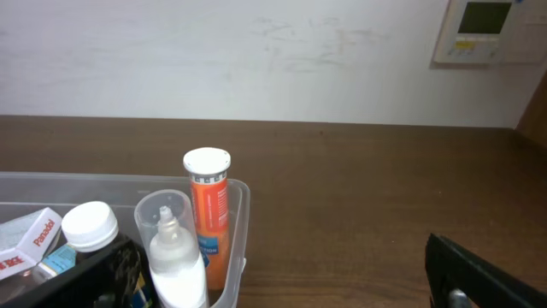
- Seen from my wrist camera, is the white bottle above or below my line, and how far (mm)?
= 52 down
- what's the side-to-side gap from the fingers to the container at (32, 192)
(Unit: mm)
= 225 to the left
- In this image, is the white cap at (90, 222) less than 300 millimeters from the tips of the fingers?
= Yes.
- What's the approach-axis offset to the white bottle from the fingertips (mm)? Number only.
= 43
